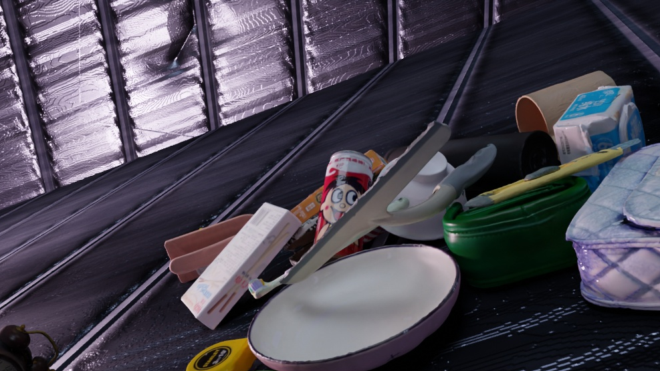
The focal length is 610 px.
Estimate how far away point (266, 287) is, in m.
0.610
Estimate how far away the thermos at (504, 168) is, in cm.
78.5
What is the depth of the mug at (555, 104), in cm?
77.2
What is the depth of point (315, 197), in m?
0.759
